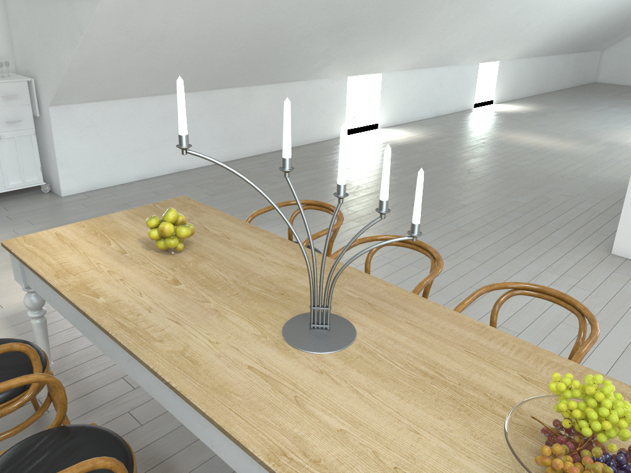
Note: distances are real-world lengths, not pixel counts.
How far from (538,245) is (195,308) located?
3.58m

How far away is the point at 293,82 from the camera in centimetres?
742

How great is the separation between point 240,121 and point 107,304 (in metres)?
5.12

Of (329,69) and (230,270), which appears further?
(329,69)

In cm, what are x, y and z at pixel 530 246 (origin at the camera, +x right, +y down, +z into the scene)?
(185, 22, 471)

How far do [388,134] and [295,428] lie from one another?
757cm

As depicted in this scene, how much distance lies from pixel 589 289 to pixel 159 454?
10.4 ft

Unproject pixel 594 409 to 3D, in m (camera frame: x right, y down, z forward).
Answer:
(0.67, 0.46, 1.32)

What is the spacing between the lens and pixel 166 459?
94.7 inches

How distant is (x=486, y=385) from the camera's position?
1.69 metres

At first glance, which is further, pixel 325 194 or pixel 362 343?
pixel 325 194

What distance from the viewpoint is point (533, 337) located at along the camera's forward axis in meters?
3.39

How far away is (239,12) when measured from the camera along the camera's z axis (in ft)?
16.6

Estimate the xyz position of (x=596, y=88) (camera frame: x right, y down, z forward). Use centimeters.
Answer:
(766, -360, 1491)

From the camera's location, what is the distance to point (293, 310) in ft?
6.80

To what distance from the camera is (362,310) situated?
2085 mm

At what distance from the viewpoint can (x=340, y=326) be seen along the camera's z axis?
1.95m

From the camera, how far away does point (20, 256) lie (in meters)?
2.43

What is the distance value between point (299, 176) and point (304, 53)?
1523 millimetres

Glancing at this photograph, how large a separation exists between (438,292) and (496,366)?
212 centimetres

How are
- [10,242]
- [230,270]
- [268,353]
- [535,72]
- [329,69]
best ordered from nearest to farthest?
[268,353], [230,270], [10,242], [329,69], [535,72]

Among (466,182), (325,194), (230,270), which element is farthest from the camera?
(466,182)

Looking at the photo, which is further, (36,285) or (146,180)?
(146,180)
